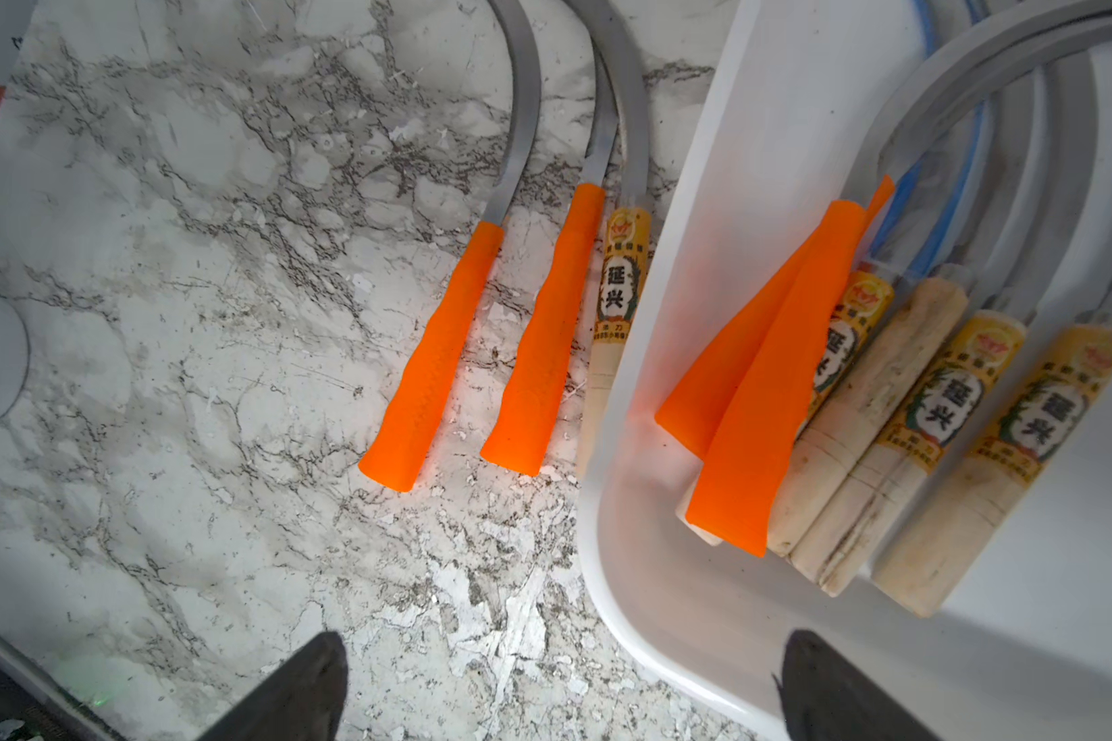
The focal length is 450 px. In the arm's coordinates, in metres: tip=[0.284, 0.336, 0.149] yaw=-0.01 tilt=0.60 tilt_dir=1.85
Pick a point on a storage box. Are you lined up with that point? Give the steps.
Storage box: at (610, 548)
Going straight down, the gripper lands at: (591, 575)
Gap right in the picture ≈ 0.006 m
Gap up in the picture ≈ 0.008 m
Picture right, in the arm's axes = (cos(yaw), sin(yaw)) = (cos(-0.01), sin(-0.01)) = (1.000, -0.010)
Picture up, in the arm's axes = (-sin(yaw), cos(yaw)) = (0.010, 1.000)
Move = gap right · picture right + gap up · picture up = 0.006 · (1.000, -0.010) + 0.008 · (0.010, 1.000) = (0.006, 0.008) m
New position = tip + move = (0.284, 0.336) + (0.006, 0.008) = (0.290, 0.344) m
Distance to move = √(0.006² + 0.008²) = 0.010 m
Lined up (within 0.02 m)? 0.010 < 0.02, so yes
